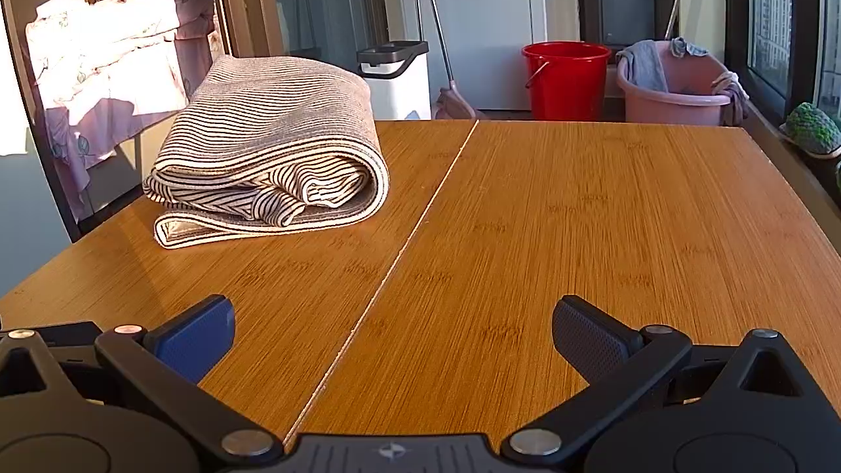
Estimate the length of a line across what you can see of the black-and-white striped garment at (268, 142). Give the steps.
Physical size: about 14.7 cm
Endpoints: (157, 157), (375, 128)
Size in the image = sqrt((375 - 157)^2 + (157 - 128)^2) = 220 px
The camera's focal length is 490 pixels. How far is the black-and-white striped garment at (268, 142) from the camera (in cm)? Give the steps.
Distance = focal length * physical size / size in the image = 490 * 14.7 / 220 = 32.7 cm
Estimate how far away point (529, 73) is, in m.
1.82
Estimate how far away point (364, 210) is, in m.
0.31
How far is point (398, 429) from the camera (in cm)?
16.9
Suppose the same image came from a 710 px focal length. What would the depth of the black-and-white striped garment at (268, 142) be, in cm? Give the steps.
Distance = focal length * physical size / size in the image = 710 * 14.7 / 220 = 47.4 cm
